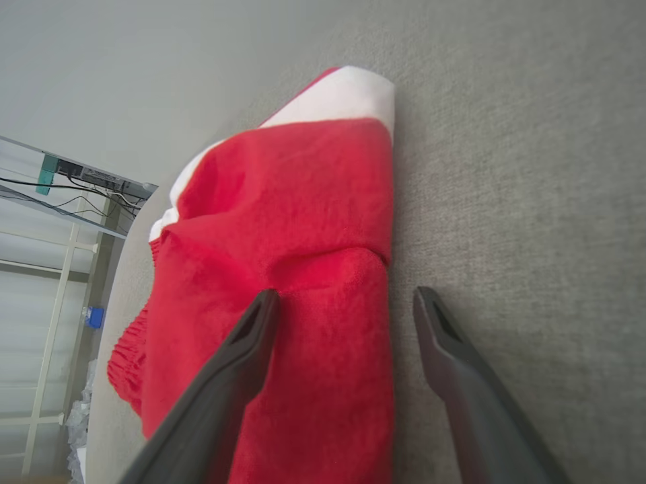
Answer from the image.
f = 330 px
Which of the surface at (21, 339) and the surface at (607, 260) is at the greater distance from the camera? the surface at (21, 339)
Which of the surface at (31, 84) and the surface at (630, 429) is at the greater distance from the camera? the surface at (31, 84)
Which of the surface at (461, 216) and the surface at (93, 268) is at the greater distance from the camera? the surface at (93, 268)
